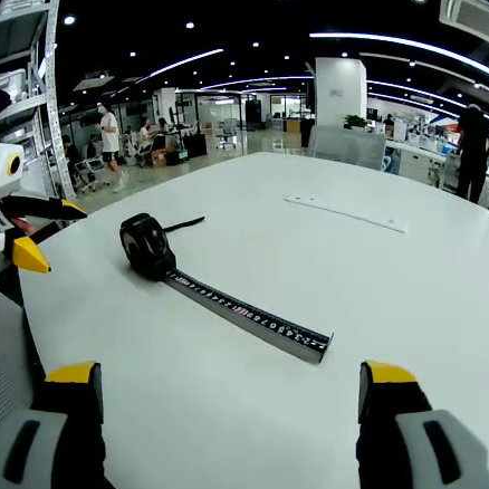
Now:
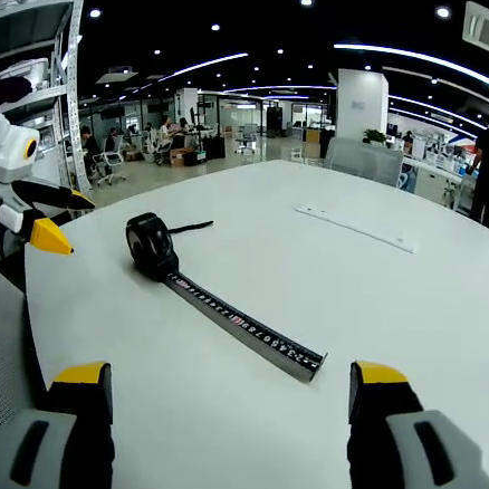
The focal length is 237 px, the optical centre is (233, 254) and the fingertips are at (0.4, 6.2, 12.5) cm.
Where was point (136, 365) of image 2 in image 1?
[135, 365]
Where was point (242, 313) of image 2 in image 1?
[246, 303]
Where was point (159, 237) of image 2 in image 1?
[154, 236]
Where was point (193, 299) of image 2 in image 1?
[194, 295]
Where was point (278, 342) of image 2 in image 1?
[284, 328]
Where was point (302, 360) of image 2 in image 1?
[309, 342]
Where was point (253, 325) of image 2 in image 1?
[258, 314]
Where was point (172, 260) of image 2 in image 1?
[169, 258]
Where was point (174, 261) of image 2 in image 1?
[171, 259]
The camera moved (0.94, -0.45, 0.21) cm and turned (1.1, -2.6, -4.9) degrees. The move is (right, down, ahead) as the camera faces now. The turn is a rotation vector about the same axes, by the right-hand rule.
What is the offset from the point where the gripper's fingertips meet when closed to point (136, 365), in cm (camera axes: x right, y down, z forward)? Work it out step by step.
Match in image 1: (135, 365)
Lens distortion: too large to triangulate
Depth by eye ≈ 20.9 cm
Right of the camera ≈ -9.9 cm
Down from the camera ≈ 11.3 cm
Offset = (right, down, depth) − fingertips = (-9.9, 11.3, 20.9) − (0.4, 6.2, 12.5) = (-10.3, 5.1, 8.4) cm
Between the fingers? no
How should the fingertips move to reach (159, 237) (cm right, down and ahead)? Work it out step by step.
Match in image 1: (154, 236)
Lens distortion: small
Without the rotation = (154, 236) rotated by (-1.1, 2.6, 4.9) degrees = (167, 235)
Disparity in x = 167 − 159 = 8 px, too small to triangulate
Depth by eye ≈ 30.9 cm
Right of the camera ≈ -10.1 cm
Down from the camera ≈ -2.4 cm
Offset = (right, down, depth) − fingertips = (-10.1, -2.4, 30.9) − (0.4, 6.2, 12.5) = (-10.5, -8.6, 18.4) cm
Between the fingers? no
